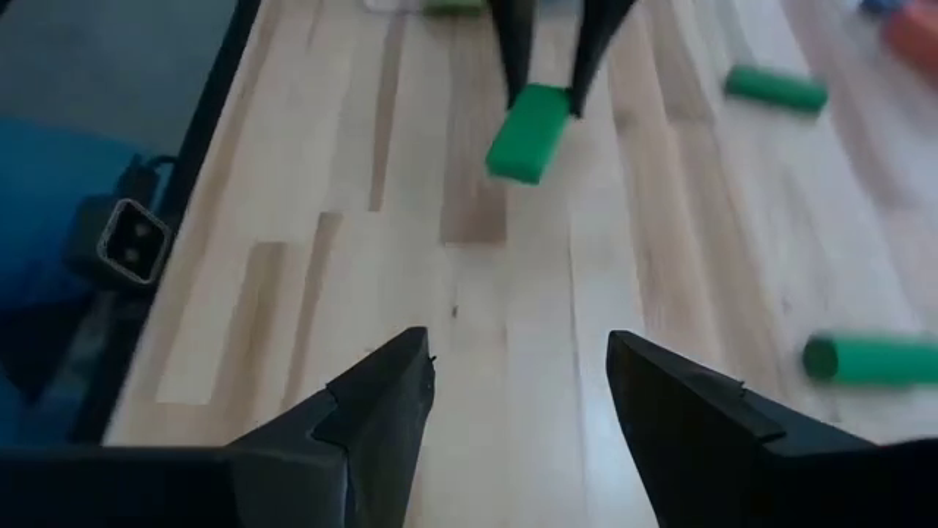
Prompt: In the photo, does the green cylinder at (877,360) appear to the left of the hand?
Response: Nope

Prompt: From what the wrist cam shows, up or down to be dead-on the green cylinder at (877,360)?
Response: Down

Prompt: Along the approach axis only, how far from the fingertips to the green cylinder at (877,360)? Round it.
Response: 5 inches

